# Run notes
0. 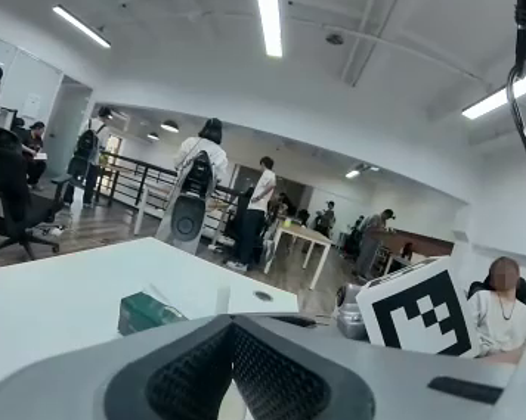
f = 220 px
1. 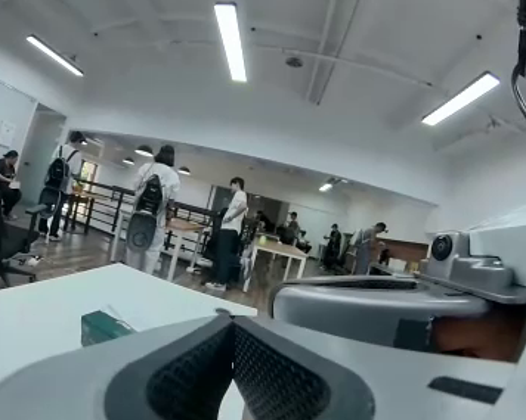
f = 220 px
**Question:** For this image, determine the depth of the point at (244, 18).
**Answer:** The depth is 2.44 meters.

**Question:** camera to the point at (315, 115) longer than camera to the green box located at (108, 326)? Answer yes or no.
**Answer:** yes

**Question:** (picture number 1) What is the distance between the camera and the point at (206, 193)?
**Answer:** About 5.07 meters from the camera.

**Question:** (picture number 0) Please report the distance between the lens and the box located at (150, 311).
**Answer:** 0.30 meters from the camera.

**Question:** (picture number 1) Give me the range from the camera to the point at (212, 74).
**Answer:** 3.83 meters, roughly.

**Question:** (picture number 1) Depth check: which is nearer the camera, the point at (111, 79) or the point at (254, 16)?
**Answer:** The point at (254, 16) sits closer.

